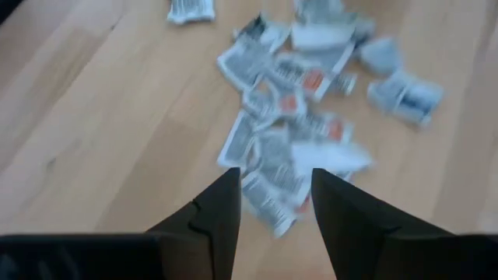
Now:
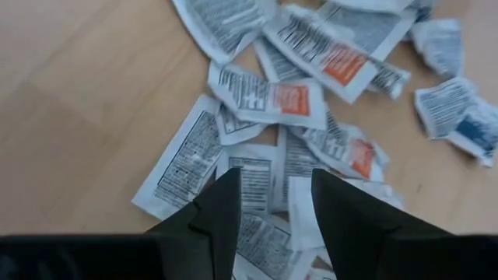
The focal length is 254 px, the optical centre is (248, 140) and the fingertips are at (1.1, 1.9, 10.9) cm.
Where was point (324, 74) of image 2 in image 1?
[302, 88]
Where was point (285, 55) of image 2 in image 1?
[280, 82]
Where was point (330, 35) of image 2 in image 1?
[303, 67]
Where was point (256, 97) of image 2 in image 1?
[268, 106]
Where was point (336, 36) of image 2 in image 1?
[307, 66]
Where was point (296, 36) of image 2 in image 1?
[284, 71]
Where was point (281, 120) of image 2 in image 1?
[282, 115]
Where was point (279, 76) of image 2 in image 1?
[279, 93]
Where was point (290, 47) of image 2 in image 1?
[282, 77]
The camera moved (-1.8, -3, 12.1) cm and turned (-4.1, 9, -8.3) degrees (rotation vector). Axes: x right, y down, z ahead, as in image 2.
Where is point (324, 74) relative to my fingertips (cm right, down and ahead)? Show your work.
Match in image 1: (302, 88)
Lens distortion: small
Corrected for the turn = (302, 88) rotated by (4.1, -9, 8.3) degrees = (270, 76)
Parallax in x = 270 - 324 = -54 px
Pixels from centre = 270 - 248 = 22 px
Depth = (focal length * move right - pixels from centre * move ahead) / parallax = (254 * (-1.8) - 22 * 12.1) / (-54) = (-457.2 - 266.2) / (-54) = -723.4 / (-54) = 13.4 cm
Right of the camera = (x - centre x) * depth / focal length = (324 - 248) * 13.4 / 254 = 4.0 cm
Down from the camera = (y - centre y) * depth / focal length = (74 - 140) * 13.4 / 254 = -3.5 cm
From the fingertips = (right, down, depth) - fingertips = (4.0, -3.5, 13.4) - (1.1, 1.9, 10.9) = (2.9, -5.4, 2.5) cm
Between the fingers? no
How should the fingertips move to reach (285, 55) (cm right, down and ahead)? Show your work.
Match in image 1: (280, 82)
Lens distortion: small
Corrected for the turn = (280, 82) rotated by (4.1, -9, 8.3) degrees = (250, 66)
Parallax in x = 250 - 285 = -35 px
Pixels from centre = 250 - 248 = 2 px
Depth = (focal length * move right - pixels from centre * move ahead) / parallax = (254 * (-1.8) - 2 * 12.1) / (-35) = (-457.2 - 24.2) / (-35) = -481.4 / (-35) = 13.8 cm
Right of the camera = (x - centre x) * depth / focal length = (285 - 248) * 13.8 / 254 = 2.0 cm
Down from the camera = (y - centre y) * depth / focal length = (55 - 140) * 13.8 / 254 = -4.6 cm
From the fingertips = (right, down, depth) - fingertips = (2.0, -4.6, 13.8) - (1.1, 1.9, 10.9) = (0.9, -6.5, 2.9) cm
Between the fingers? no
